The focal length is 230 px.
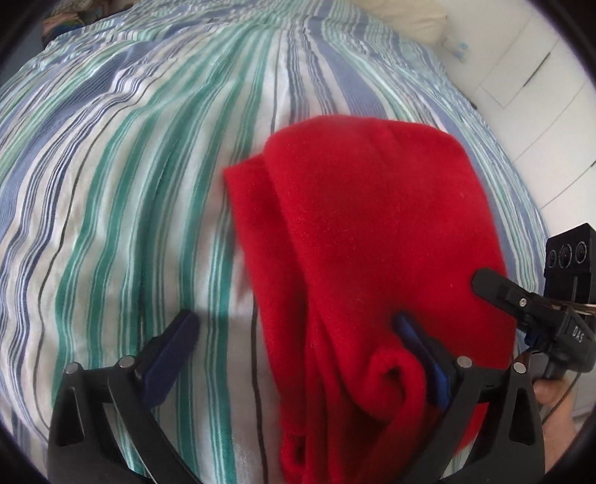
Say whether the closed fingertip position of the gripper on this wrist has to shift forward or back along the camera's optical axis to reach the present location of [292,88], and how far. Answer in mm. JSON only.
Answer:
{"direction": "forward", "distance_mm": 51}

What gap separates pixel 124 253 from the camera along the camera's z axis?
8.2 cm

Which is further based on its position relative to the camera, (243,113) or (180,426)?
(243,113)

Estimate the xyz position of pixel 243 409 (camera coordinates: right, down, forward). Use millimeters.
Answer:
(-21, 64, 73)

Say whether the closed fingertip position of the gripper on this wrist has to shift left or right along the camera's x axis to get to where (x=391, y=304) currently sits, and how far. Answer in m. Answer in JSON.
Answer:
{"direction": "right", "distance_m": 0.043}

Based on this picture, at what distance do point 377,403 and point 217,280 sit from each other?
8.3cm

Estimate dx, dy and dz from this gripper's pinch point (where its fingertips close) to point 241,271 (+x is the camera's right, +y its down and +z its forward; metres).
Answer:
(-0.024, -0.024, -0.032)

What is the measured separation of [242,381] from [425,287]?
9.6 centimetres

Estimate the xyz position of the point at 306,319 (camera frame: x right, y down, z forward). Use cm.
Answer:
(0.4, 2.9, 8.9)

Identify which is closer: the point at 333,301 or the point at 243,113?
the point at 333,301

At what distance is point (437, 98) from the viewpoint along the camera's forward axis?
39.2cm

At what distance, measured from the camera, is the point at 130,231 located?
87 mm

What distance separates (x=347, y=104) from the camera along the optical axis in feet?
0.64

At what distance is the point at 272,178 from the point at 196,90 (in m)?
0.13

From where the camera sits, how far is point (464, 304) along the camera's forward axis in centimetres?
10.3

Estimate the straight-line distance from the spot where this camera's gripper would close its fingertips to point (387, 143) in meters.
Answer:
0.12

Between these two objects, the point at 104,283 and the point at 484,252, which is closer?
the point at 104,283

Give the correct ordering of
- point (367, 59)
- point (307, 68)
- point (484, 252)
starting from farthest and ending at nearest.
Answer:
point (367, 59), point (307, 68), point (484, 252)

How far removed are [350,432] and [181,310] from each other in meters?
0.09

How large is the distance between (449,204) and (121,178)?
197mm

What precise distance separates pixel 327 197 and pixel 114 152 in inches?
4.94

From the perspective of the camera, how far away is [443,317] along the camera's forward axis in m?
0.10

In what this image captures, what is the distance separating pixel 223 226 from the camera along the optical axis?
10.4cm

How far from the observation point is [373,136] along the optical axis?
13.0 centimetres

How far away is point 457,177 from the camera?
0.478 feet

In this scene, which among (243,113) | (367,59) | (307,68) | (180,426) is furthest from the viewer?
(367,59)

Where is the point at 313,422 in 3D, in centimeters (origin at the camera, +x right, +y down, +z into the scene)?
(0.7, 6.9, 7.2)
